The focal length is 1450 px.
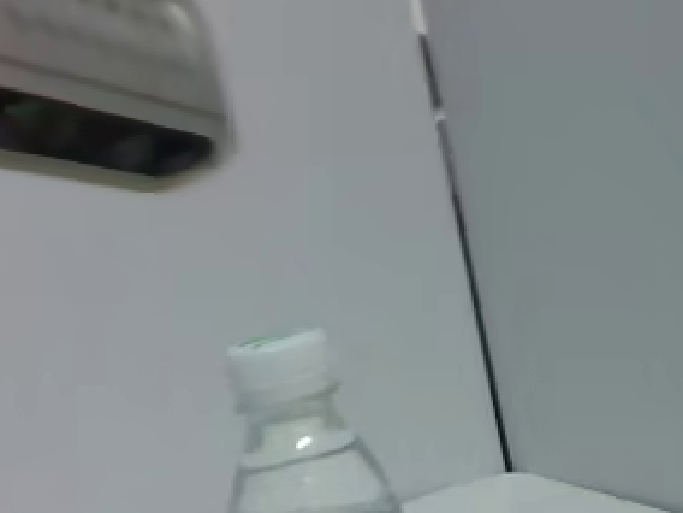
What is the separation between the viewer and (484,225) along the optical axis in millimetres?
892

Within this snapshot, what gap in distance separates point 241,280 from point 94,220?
9.1cm

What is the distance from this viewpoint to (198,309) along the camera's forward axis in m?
0.86

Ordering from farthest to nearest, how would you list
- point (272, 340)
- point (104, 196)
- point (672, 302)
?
point (104, 196), point (672, 302), point (272, 340)

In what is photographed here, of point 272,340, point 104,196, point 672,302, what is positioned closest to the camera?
point 272,340

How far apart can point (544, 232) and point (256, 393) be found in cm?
41.1

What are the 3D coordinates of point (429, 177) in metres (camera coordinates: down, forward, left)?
(-0.050, 0.911, -0.055)

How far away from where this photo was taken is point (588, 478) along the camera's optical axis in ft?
2.78

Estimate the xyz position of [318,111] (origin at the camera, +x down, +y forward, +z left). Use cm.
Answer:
(-8.6, 88.5, 1.3)

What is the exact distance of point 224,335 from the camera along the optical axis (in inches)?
34.22

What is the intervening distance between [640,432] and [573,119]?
17.5 cm

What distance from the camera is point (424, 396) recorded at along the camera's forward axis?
0.91 metres

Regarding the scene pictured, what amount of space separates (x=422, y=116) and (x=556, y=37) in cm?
15.0

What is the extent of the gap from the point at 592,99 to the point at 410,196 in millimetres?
178

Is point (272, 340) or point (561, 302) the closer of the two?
point (272, 340)

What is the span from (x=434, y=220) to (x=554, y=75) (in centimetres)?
15.8

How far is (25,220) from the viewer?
82.8 centimetres

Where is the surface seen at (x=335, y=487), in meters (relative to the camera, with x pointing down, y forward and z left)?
(0.072, 0.450, 0.002)

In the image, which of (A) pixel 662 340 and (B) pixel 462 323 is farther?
(B) pixel 462 323

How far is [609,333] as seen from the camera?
2.610ft

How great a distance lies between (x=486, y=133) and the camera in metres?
0.86

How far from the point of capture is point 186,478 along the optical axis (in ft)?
2.83
